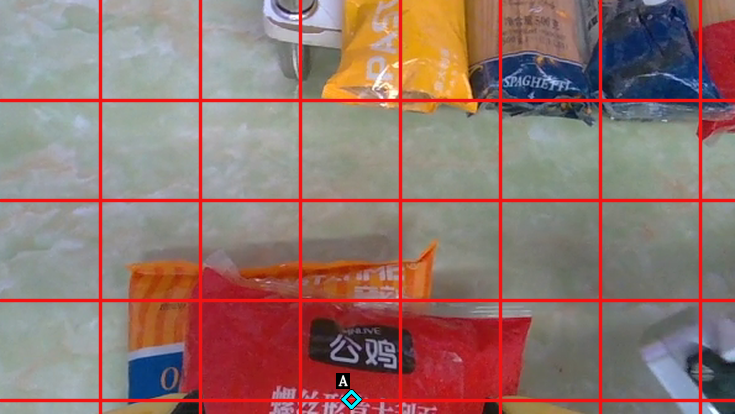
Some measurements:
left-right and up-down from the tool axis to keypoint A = Right: 0.2 cm, down: 9.0 cm.
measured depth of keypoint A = 20.9 cm.
